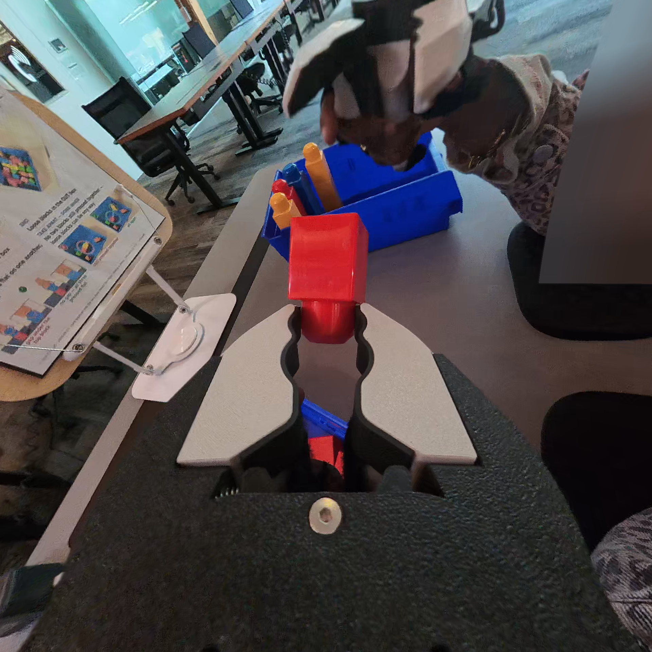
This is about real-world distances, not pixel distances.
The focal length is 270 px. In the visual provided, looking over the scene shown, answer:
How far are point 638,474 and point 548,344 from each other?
12.3cm

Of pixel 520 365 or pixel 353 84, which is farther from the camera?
pixel 520 365

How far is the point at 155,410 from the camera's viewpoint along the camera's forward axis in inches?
18.13

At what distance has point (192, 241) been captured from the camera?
2436mm

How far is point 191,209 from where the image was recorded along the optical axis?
2.864 meters

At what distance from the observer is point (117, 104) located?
228.2 centimetres

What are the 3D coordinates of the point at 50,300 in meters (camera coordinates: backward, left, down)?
(-0.334, 0.337, -0.031)

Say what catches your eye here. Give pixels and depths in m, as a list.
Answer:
- instruction board [63,247]: 0.349 m
- grey table [458,317]: 0.341 m
- white stand [183,347]: 0.505 m
- red block [326,261]: 0.122 m

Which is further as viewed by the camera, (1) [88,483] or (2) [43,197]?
(1) [88,483]

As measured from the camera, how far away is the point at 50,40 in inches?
139.78

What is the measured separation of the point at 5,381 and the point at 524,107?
579mm

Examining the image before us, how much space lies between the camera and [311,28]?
425.7 cm

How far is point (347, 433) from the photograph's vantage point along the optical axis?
0.244m

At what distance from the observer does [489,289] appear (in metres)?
0.345

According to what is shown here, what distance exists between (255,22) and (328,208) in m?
3.766

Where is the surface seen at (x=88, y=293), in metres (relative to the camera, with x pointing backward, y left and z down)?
(-0.362, 0.314, -0.042)

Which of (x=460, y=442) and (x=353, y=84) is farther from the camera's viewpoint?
(x=353, y=84)

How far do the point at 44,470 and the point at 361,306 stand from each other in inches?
91.37
